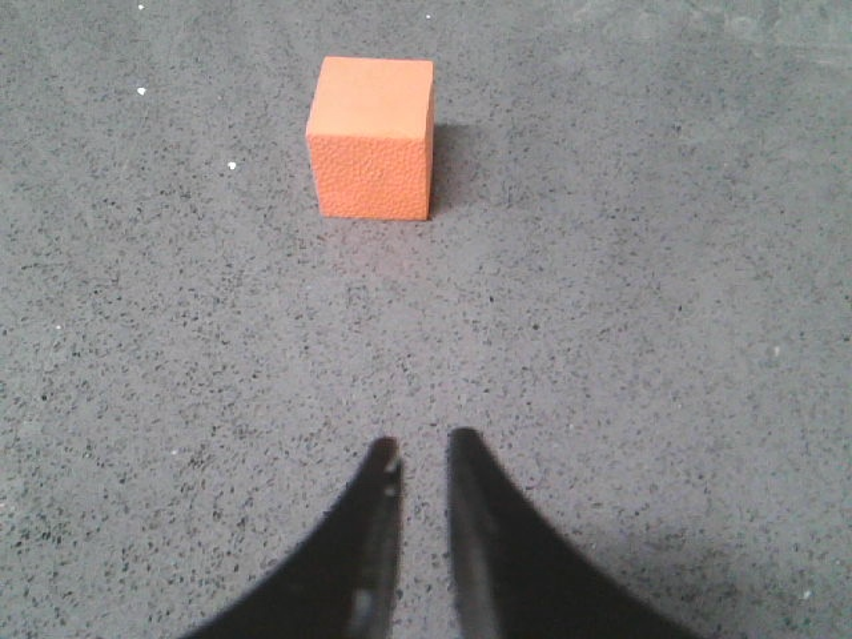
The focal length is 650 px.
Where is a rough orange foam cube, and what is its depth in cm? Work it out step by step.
Pixel: (370, 123)
Edges: (366, 217), (373, 58)
Span in the image = √((373 − 366)² + (217 − 58)²) = 159 px
True span ≈ 8.3 cm
Distance = focal length × true span / span in the image = 650 × 8.3 / 159 = 33.9 cm
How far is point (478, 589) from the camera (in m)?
0.085
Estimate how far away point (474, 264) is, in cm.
34.9
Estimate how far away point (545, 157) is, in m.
0.394
